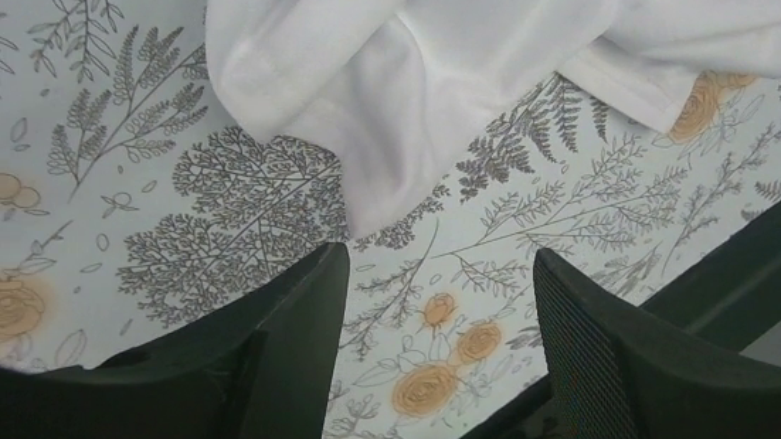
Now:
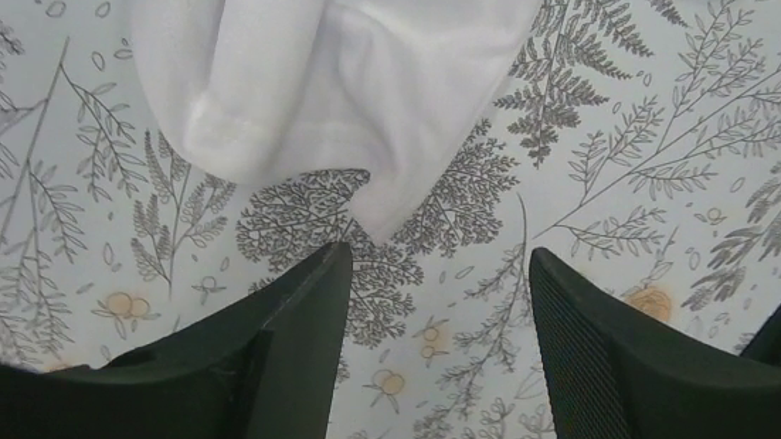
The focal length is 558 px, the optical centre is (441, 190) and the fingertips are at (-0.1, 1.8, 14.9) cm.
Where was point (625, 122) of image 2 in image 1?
[536, 193]
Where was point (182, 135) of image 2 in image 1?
[222, 68]
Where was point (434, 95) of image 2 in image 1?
[434, 123]
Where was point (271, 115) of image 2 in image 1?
[308, 86]
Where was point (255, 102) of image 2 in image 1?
[303, 69]
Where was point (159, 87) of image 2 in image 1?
[226, 9]
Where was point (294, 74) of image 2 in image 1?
[345, 60]
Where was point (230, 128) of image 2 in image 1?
[271, 83]
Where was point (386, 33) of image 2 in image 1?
[418, 53]
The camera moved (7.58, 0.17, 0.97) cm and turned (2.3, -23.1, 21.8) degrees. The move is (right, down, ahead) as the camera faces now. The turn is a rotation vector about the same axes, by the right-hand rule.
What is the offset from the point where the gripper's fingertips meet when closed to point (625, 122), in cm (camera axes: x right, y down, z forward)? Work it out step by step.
Same point in image 1: (536, 193)
Lens distortion: small
With the camera's turn undone = (536, 193) rotated by (-2.3, 23.1, -21.8) degrees = (791, 128)
Disparity in x = 791 − 625 = 166 px
Pixels from centre = 791 − 441 = 350 px
Depth = (focal length × move right − pixels from centre × move ahead) ÷ disparity = (558 × 7.58 − 350 × 0.97) ÷ 166 = (4229.64 − 339.5) ÷ 166 = 3890.14 ÷ 166 = 23.4 cm
Right of the camera = (x − centre x) × depth ÷ focal length = (625 − 441) × 23.4 ÷ 558 = 7.7 cm
Down from the camera = (y − centre y) × depth ÷ focal length = (122 − 190) × 23.4 ÷ 558 = -2.9 cm
Offset = (right, down, depth) − fingertips = (7.7, -2.9, 23.4) − (-0.1, 1.8, 14.9) = (7.8, -4.7, 8.5) cm
Between the fingers? no
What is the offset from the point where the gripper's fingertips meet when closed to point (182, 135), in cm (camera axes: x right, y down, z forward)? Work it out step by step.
Same point in image 1: (222, 68)
Lens distortion: small
With the camera's turn undone = (222, 68) rotated by (-2.3, 23.1, -21.8) degrees = (430, 142)
Disparity in x = 430 − 182 = 248 px
Pixels from centre = 430 − 441 = -11 px
Depth = (focal length × move right − pixels from centre × move ahead) ÷ disparity = (558 × 7.58 − (-11) × 0.97) ÷ 248 = (4229.64 − (-10.67)) ÷ 248 = 4240.31 ÷ 248 = 17.1 cm
Right of the camera = (x − centre x) × depth ÷ focal length = (182 − 441) × 17.1 ÷ 558 = -7.9 cm
Down from the camera = (y − centre y) × depth ÷ focal length = (135 − 190) × 17.1 ÷ 558 = -1.7 cm
Offset = (right, down, depth) − fingertips = (-7.9, -1.7, 17.1) − (-0.1, 1.8, 14.9) = (-7.8, -3.5, 2.2) cm
Between the fingers? no
